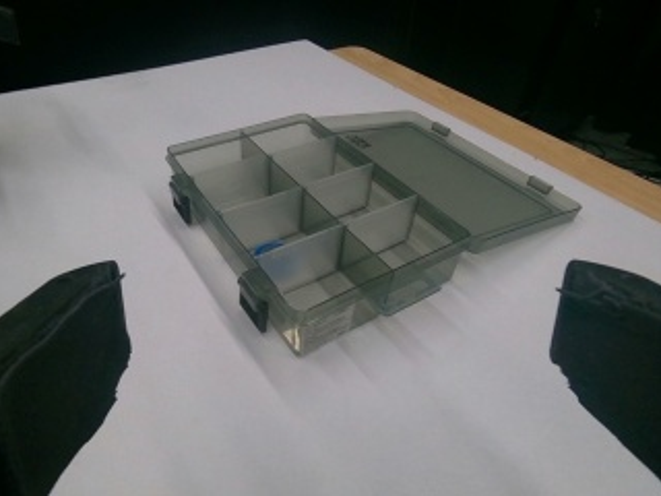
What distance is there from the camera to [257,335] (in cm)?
26.7

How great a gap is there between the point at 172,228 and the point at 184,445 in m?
0.17

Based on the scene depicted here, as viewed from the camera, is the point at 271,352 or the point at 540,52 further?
the point at 540,52

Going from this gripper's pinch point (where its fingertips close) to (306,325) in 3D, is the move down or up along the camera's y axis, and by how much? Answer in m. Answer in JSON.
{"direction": "down", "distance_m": 0.034}

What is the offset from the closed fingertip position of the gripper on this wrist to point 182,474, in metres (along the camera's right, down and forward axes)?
(-0.069, 0.099, 0.092)

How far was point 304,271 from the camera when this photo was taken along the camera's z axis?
29.0cm

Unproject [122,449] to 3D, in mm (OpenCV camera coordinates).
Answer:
(-100, 97, 209)

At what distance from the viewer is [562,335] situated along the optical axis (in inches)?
3.38

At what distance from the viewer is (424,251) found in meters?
0.33

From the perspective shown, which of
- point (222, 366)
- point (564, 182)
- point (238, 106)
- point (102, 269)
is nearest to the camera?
point (102, 269)

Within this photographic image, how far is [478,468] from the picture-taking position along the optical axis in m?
0.22

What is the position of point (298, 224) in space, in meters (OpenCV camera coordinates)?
(-0.024, -0.018, 0.333)

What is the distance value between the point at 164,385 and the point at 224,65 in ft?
1.56

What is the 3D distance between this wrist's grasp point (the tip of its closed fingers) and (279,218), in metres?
0.21

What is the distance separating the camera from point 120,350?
76 millimetres

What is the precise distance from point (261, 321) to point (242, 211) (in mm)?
78

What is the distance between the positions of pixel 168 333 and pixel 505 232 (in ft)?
0.76

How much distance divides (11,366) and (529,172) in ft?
1.44

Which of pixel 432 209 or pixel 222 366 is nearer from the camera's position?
pixel 222 366

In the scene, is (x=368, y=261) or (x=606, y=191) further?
(x=606, y=191)

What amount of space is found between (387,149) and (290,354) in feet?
0.77

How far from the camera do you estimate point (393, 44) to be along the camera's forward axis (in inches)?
58.45

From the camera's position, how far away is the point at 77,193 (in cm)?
35.6

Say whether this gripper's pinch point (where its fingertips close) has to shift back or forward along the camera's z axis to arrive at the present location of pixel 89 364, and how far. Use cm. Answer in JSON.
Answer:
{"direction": "back", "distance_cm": 4.6}

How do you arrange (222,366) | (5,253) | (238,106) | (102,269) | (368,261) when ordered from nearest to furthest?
1. (102,269)
2. (222,366)
3. (368,261)
4. (5,253)
5. (238,106)

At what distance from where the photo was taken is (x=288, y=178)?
0.33m

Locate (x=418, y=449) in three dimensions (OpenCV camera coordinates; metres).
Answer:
(0.043, 0.100, 0.225)
